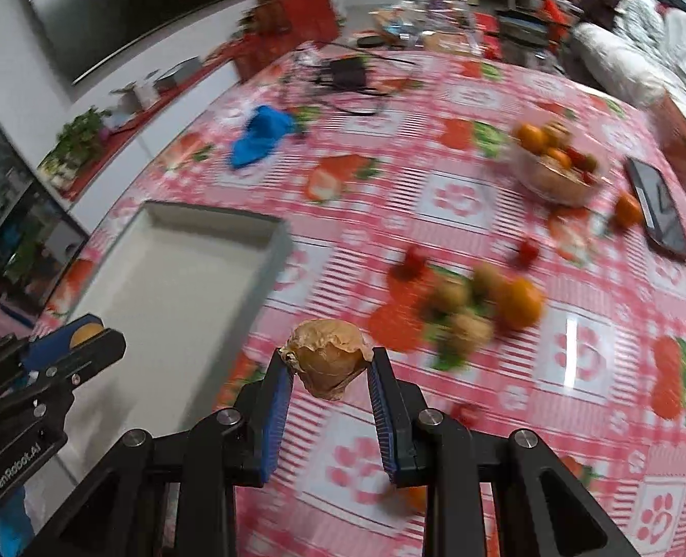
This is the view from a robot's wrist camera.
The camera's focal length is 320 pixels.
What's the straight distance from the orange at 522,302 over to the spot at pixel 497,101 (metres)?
0.347 metres

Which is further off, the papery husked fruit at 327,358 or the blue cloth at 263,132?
the blue cloth

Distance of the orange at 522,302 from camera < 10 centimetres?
no

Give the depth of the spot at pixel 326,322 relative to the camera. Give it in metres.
0.115 metres

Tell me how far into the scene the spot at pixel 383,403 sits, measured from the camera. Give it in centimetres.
8.4 centimetres

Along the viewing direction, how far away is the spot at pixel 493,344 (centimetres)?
20.1 centimetres

